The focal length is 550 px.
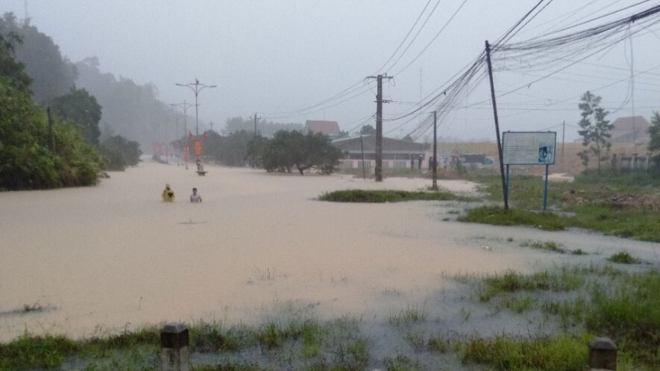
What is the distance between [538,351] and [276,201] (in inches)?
706

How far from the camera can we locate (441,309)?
6637 mm

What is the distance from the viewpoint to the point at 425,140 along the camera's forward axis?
231 ft

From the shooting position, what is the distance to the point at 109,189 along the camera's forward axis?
2708 centimetres

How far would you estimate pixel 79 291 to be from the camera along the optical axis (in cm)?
759

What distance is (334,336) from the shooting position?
558 centimetres

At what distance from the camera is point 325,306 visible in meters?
6.93

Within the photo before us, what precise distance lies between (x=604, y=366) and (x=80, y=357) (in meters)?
4.20

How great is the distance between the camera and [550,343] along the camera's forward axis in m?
4.91

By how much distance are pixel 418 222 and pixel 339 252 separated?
5.23 m

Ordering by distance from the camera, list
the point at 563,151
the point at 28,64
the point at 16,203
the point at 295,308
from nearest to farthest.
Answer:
the point at 295,308 → the point at 16,203 → the point at 563,151 → the point at 28,64

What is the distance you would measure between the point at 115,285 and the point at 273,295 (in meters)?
2.34

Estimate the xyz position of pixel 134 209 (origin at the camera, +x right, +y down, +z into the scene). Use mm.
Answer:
(-6544, 804, 18469)

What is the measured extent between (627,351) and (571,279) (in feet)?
10.0

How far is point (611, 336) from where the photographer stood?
529cm

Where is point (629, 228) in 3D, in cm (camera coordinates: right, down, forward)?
(692, 100, 1273)

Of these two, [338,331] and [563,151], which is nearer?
[338,331]

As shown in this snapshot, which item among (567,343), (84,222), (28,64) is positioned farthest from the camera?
(28,64)

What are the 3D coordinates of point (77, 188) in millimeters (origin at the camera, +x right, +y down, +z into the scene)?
(-11971, 142, 26156)

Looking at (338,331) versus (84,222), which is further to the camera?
(84,222)

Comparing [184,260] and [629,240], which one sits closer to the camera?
[184,260]

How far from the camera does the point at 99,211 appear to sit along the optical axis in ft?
58.0

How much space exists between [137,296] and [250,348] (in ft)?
9.18
